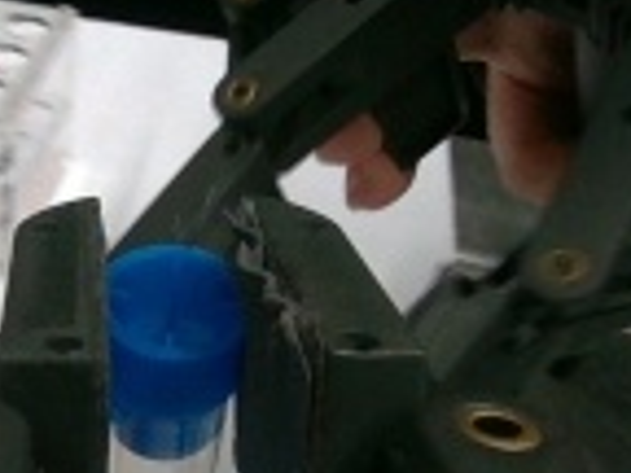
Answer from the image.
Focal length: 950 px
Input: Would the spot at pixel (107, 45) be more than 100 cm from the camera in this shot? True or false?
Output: False
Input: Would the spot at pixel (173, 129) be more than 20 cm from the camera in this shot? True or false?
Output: True
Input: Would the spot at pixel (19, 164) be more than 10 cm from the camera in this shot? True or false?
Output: True
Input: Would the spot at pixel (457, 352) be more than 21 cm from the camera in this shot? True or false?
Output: False
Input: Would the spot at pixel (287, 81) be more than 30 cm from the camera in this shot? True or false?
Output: False
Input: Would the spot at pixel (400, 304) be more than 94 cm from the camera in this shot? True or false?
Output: False
